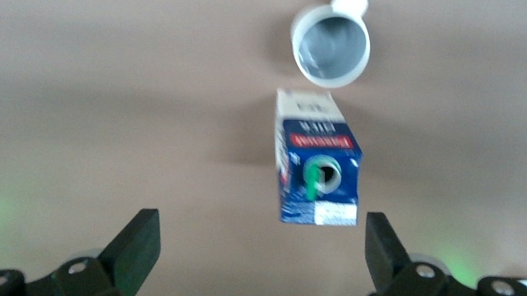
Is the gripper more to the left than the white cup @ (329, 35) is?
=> Yes.
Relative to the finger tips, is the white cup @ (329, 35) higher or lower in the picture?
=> Higher.
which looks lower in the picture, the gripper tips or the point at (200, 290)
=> The point at (200, 290).
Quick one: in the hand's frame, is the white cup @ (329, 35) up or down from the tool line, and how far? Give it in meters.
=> 0.120 m up.
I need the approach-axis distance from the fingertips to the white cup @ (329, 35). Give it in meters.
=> 0.321 m.
